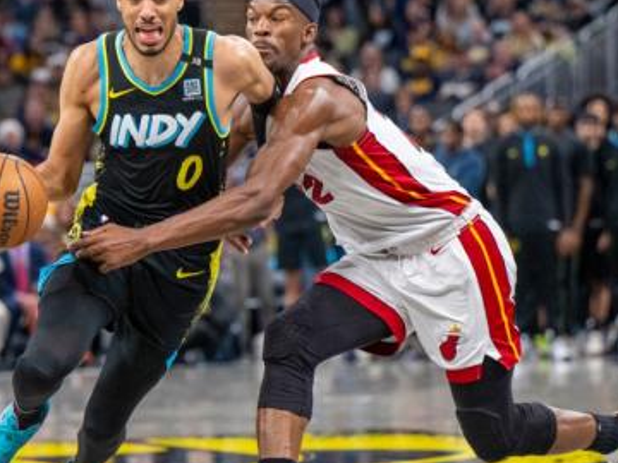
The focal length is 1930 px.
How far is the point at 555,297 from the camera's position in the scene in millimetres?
15740

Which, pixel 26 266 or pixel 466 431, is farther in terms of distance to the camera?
pixel 26 266

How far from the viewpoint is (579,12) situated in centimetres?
2231

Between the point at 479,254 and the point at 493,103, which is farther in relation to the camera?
the point at 493,103

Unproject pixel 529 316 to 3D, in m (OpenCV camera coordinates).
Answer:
(1.79, 0.69, 15.76)

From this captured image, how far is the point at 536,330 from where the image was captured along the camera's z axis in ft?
52.1

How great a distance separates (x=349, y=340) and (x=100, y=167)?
1.01 m

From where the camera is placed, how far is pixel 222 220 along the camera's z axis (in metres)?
6.09

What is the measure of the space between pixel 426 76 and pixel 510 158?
20.5ft

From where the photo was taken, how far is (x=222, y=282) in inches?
671

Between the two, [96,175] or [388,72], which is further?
[388,72]

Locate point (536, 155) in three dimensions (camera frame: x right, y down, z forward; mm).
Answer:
(1830, -614, 15617)

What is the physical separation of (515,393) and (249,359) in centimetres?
518

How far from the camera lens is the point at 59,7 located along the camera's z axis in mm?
24672

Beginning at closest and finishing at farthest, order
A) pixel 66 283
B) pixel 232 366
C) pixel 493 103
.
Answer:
pixel 66 283 < pixel 232 366 < pixel 493 103

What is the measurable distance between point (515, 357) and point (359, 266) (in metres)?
0.62

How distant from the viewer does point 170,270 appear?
6.43 metres

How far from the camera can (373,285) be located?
6.59m

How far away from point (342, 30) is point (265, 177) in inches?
686

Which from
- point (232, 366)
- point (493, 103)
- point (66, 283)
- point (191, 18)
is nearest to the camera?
point (66, 283)

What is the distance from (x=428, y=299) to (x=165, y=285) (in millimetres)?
891

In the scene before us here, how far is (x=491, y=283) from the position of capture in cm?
663

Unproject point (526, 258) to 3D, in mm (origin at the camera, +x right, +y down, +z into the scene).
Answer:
(1753, 215, 15660)
